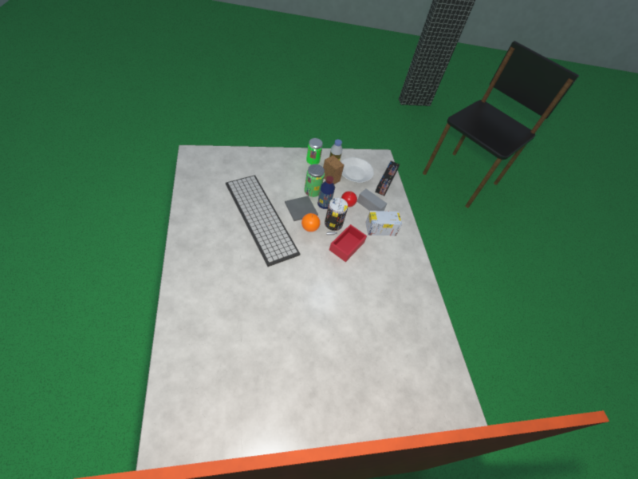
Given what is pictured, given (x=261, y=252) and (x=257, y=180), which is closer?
(x=261, y=252)

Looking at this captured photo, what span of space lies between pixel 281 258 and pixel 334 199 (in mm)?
295

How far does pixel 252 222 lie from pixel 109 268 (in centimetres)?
98.1

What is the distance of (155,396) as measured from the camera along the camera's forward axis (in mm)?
1038

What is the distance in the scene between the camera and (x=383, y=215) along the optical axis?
145.4cm

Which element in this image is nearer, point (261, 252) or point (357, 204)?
point (261, 252)

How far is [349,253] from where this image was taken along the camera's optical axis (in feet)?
4.469

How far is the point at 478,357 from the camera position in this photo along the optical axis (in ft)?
6.256

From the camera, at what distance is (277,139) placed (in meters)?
2.688

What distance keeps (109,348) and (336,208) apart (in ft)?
3.988

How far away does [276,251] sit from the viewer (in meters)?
1.355

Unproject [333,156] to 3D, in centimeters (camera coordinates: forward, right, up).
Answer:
(158.1, 6.2, 35.0)

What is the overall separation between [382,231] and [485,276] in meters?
1.079

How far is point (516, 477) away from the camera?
160.4cm

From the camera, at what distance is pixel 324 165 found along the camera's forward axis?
1583 millimetres

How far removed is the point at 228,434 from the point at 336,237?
2.398 feet

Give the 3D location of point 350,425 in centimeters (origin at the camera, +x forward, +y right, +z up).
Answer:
(106.3, 9.0, -52.8)

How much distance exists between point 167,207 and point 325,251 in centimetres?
122.8

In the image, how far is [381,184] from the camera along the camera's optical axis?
1609 mm

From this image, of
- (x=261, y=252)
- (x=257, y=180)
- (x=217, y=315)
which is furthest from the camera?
(x=257, y=180)

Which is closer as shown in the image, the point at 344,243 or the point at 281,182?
the point at 344,243

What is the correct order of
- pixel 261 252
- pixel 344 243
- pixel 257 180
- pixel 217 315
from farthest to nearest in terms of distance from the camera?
pixel 257 180
pixel 344 243
pixel 261 252
pixel 217 315

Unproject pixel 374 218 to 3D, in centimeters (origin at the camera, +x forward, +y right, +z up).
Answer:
(143.8, 21.4, 8.1)
